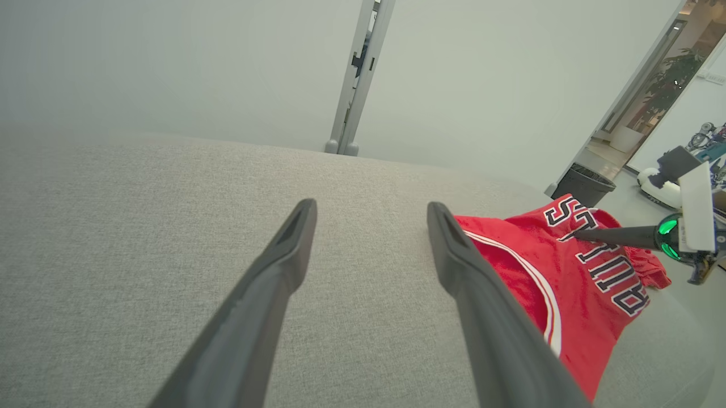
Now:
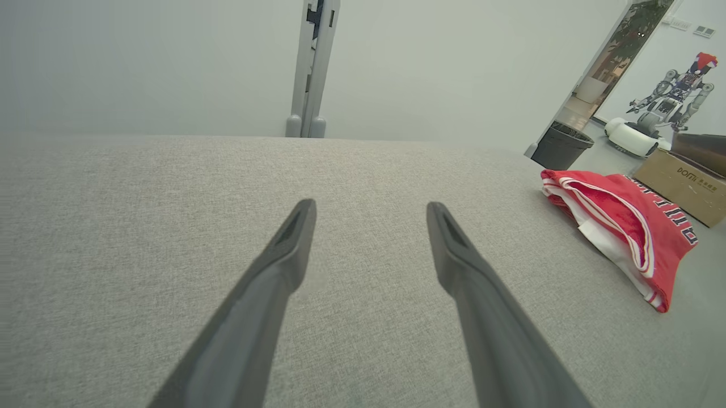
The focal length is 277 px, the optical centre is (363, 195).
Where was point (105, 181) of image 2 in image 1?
[207, 166]
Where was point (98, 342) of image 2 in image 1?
[209, 254]
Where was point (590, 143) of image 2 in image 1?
[611, 186]
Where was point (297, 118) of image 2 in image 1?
[335, 142]
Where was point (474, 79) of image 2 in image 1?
[494, 120]
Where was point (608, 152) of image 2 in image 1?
[640, 202]
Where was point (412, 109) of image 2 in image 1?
[436, 142]
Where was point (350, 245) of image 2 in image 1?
[372, 227]
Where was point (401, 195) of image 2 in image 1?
[416, 202]
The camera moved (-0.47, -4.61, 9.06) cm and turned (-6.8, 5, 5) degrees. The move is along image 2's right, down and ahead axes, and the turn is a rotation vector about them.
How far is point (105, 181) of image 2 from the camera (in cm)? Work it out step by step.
Same point in image 1: (207, 166)
Lens distortion: too large to triangulate
Depth by eye ≈ 23.9 cm
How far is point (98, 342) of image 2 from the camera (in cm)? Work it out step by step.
Same point in image 1: (209, 254)
Lens distortion: too large to triangulate
Depth by eye ≈ 14.8 cm
